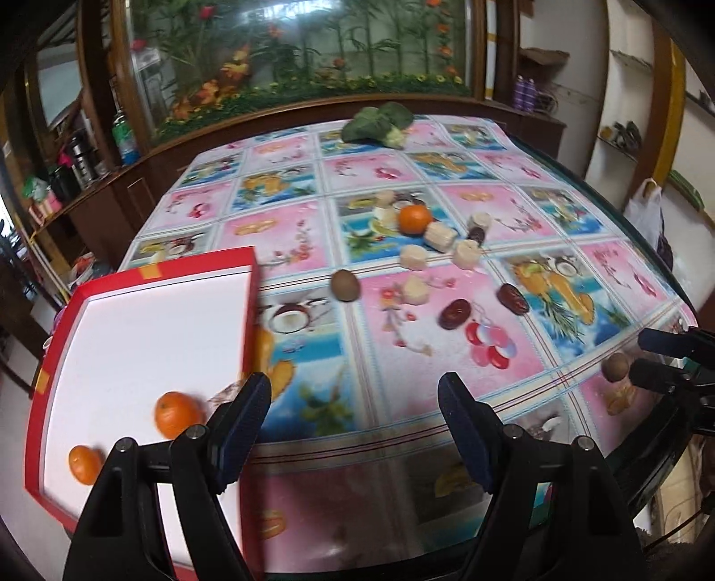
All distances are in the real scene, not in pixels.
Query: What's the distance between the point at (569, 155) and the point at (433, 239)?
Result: Roughly 1.926m
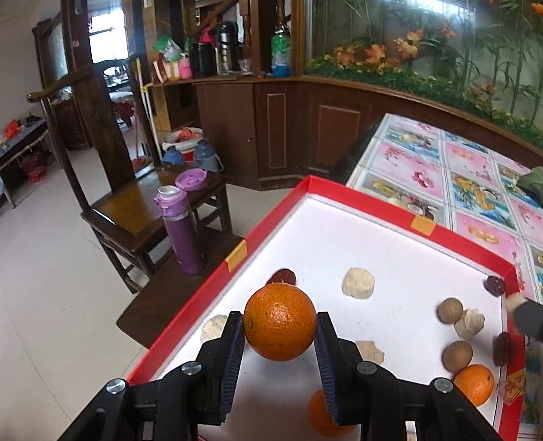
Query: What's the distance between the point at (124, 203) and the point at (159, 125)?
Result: Roughly 1.319m
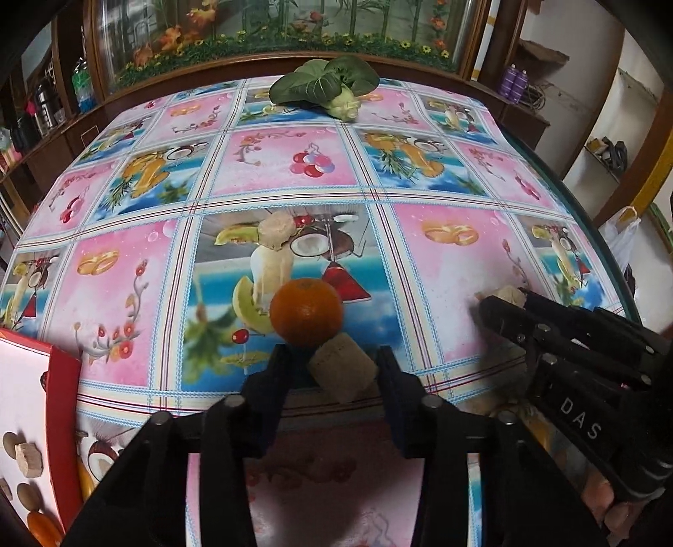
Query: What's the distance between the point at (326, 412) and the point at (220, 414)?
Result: Roughly 0.060m
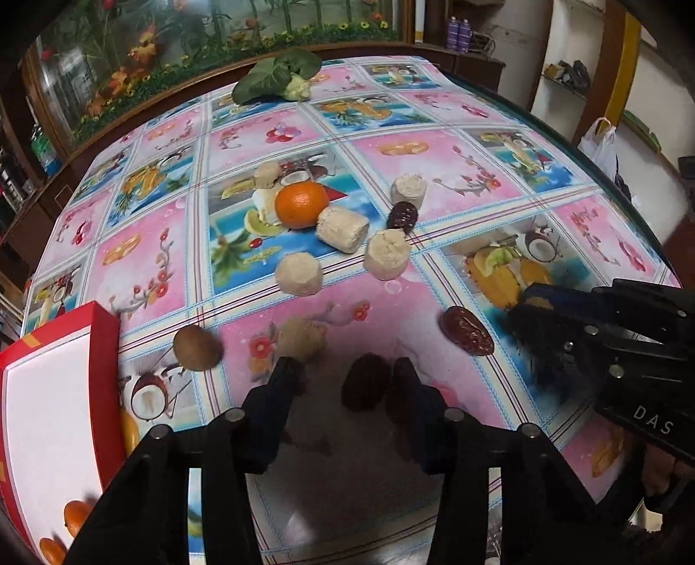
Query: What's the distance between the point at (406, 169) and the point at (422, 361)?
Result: Roughly 0.166m
